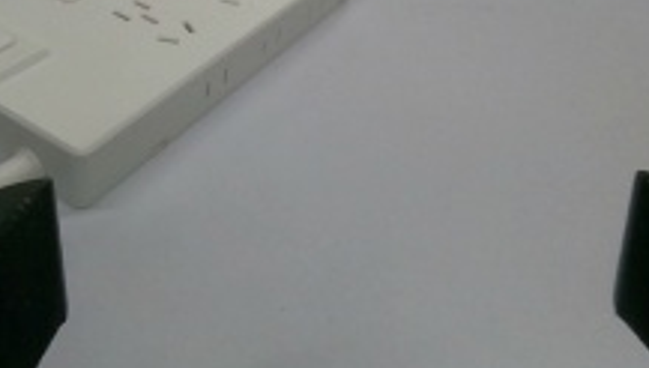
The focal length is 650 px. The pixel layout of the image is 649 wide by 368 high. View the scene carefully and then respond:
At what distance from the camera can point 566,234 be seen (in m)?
0.26

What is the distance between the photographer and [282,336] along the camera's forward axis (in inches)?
7.64

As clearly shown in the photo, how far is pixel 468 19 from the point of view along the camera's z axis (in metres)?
0.38

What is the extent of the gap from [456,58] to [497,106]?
4.0 centimetres

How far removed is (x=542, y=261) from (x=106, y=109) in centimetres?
16.5

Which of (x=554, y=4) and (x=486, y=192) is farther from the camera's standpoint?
(x=554, y=4)

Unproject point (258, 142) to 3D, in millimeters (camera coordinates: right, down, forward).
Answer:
(-26, -17, 255)

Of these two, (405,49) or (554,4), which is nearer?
(405,49)

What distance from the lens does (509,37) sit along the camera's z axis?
37.3 cm

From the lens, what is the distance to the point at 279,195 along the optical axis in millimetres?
236

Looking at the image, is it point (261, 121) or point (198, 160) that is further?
point (261, 121)

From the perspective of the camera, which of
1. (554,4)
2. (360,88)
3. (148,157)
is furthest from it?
(554,4)

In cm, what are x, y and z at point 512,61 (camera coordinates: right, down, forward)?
(10.0, -6.6, 35.4)

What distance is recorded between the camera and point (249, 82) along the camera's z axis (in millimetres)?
283

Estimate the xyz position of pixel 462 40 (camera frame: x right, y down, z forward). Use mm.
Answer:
(74, -78, 358)

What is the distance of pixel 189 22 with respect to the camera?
0.853ft

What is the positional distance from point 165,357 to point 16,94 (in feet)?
0.33

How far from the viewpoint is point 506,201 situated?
266 mm

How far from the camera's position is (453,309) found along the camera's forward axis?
21.8 centimetres

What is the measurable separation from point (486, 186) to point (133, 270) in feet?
0.48

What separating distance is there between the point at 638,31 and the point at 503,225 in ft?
0.78

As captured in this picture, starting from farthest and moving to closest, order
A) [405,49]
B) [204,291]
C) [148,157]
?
1. [405,49]
2. [148,157]
3. [204,291]

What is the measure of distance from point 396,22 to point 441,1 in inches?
1.84
